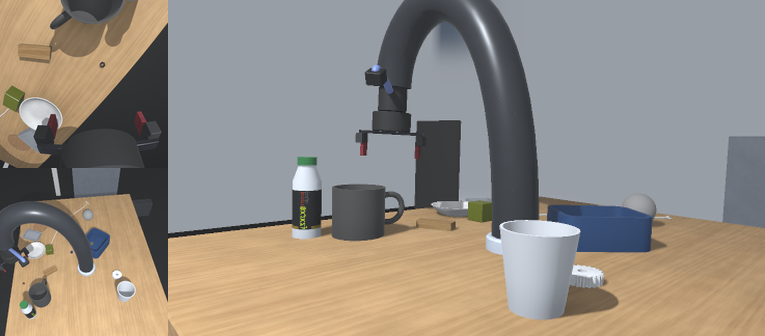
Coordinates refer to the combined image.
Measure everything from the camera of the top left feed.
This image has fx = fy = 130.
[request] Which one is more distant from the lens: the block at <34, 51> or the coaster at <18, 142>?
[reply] the coaster
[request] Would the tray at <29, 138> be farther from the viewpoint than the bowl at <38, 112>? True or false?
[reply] true
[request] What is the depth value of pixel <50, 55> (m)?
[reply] 0.252 m
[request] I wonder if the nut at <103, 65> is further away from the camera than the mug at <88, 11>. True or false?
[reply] true
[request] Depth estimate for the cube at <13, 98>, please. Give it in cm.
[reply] 25.7 cm
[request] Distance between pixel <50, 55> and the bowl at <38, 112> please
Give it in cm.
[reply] 15.3 cm
